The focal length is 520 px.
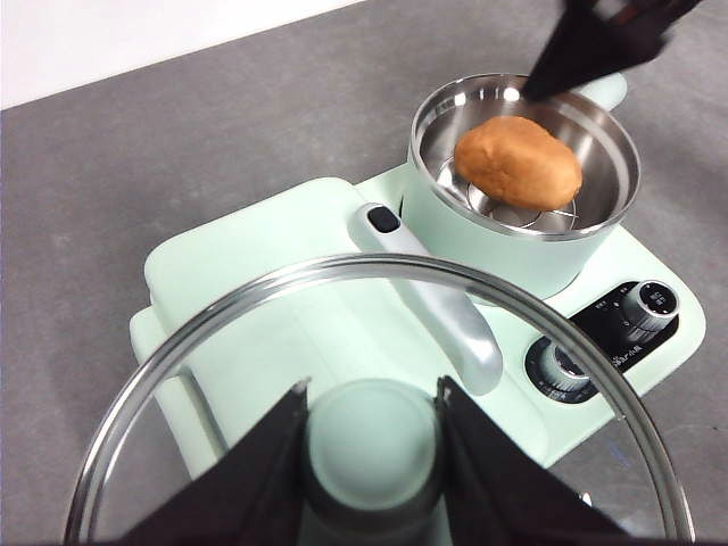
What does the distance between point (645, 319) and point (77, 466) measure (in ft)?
1.34

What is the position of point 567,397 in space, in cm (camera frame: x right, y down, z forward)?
(12.9, 8.3, 34.4)

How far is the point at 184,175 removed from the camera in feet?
1.66

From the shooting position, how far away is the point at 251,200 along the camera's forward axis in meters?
0.49

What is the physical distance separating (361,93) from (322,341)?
0.36 meters

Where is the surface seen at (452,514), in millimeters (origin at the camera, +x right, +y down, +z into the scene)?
(16, 49, 106)

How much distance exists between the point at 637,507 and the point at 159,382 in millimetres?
350

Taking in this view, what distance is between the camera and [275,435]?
0.336 feet

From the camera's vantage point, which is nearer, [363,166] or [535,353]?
[535,353]

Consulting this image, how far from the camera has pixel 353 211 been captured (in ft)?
1.27

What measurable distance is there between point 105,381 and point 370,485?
362 mm

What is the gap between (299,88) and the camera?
58.6 centimetres

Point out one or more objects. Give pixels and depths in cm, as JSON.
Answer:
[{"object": "potato", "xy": [518, 163], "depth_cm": 35.9}]

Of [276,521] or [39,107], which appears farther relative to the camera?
[39,107]

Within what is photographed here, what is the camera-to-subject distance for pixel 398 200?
422 mm

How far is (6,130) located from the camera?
0.53 meters

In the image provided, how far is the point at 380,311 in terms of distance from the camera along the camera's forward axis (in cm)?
34.1

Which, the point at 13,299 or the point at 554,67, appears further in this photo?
the point at 13,299
